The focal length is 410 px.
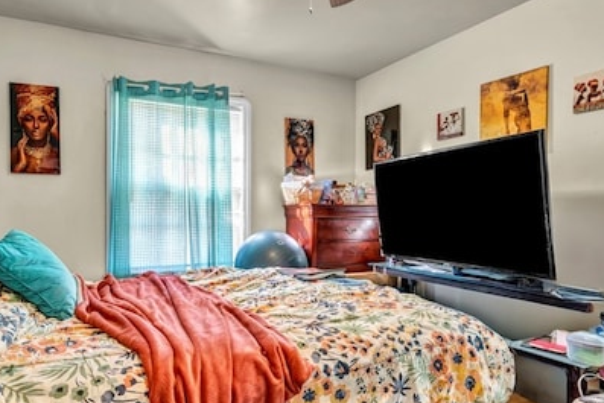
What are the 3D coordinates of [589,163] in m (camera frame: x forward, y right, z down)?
(2.70, 1.70, -0.20)

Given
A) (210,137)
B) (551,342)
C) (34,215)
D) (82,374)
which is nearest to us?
(82,374)

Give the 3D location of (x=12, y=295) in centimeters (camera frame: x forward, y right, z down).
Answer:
(142, -112, 36)

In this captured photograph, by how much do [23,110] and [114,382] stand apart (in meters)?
2.78

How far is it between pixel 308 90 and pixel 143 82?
161 cm

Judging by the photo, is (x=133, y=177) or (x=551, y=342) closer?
(x=551, y=342)

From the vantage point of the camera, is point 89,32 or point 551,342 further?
point 89,32

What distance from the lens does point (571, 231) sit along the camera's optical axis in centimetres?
276

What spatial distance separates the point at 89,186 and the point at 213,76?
1440mm

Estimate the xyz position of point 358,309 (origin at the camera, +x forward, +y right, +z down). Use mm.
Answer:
(1668, 220, 448)

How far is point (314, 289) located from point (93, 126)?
229 cm

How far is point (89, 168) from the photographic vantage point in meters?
3.11

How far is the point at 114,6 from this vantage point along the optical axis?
9.20ft

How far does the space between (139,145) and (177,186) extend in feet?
1.45

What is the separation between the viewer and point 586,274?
8.74 ft

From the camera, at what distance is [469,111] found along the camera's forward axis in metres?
3.38

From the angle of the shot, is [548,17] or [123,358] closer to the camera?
[123,358]

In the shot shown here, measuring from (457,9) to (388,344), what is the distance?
2630mm

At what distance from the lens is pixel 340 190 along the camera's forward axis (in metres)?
3.76

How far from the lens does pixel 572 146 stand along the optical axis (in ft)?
9.16

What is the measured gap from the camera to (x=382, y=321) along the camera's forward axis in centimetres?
148

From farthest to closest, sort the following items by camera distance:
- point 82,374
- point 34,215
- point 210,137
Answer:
point 210,137 > point 34,215 > point 82,374

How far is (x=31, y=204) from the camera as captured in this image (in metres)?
2.88
